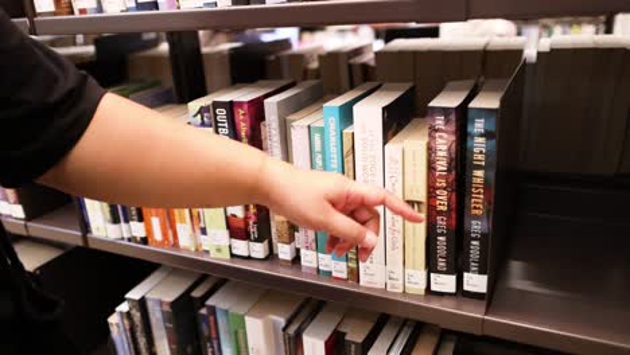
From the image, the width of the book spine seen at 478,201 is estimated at 3.3 cm.
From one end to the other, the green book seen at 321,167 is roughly 20.6 cm.
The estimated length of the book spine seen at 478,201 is 22.9 cm.
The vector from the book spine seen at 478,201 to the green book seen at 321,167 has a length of 22.1 cm.
